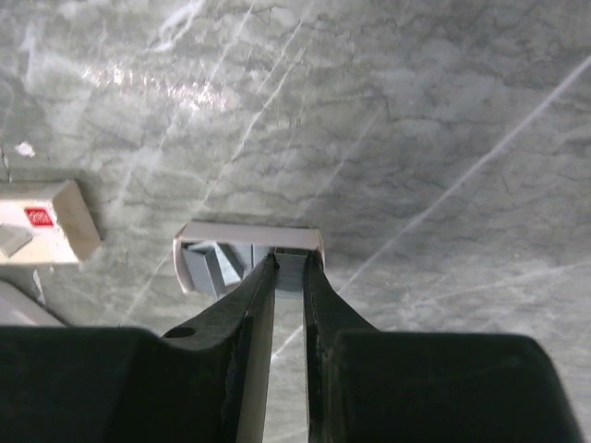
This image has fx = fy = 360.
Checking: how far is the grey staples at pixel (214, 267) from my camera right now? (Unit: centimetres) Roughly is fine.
~15 cm
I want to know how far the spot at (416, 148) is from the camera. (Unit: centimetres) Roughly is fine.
~13 cm
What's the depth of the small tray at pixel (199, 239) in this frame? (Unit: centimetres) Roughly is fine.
~14 cm
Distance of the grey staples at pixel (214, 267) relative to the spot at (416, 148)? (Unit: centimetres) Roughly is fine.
~9 cm
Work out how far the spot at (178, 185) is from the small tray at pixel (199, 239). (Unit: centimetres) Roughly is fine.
~2 cm
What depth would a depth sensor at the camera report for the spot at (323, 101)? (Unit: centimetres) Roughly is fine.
~12 cm
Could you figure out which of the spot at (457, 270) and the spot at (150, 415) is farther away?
the spot at (457, 270)
